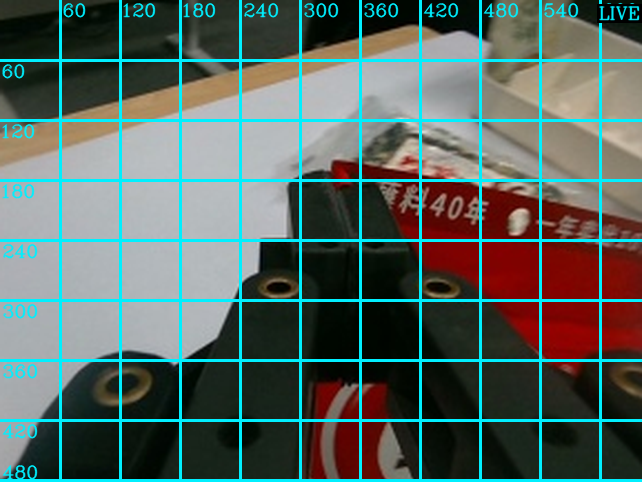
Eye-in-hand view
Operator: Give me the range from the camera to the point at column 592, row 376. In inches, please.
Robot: The distance between the lens and the point at column 592, row 376 is 2.4 in.
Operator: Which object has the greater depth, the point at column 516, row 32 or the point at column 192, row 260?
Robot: When the point at column 516, row 32 and the point at column 192, row 260 are compared by camera distance, the farther is the point at column 516, row 32.
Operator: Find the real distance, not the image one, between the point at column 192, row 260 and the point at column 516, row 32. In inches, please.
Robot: The point at column 192, row 260 and the point at column 516, row 32 sit about 15.7 in from each other.
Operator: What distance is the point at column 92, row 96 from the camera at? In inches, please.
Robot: From the viewpoint of this photo, the point at column 92, row 96 is 65.2 in away.
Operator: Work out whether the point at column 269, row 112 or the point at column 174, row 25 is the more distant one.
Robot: Comparing how far the point at column 269, row 112 and the point at column 174, row 25 are from the camera, the farther is the point at column 174, row 25.
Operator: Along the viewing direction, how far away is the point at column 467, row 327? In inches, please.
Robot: The depth at the point at column 467, row 327 is 2.7 in.
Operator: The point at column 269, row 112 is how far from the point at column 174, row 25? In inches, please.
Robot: As the crow flies, the point at column 174, row 25 to the point at column 269, row 112 is 78.5 in.
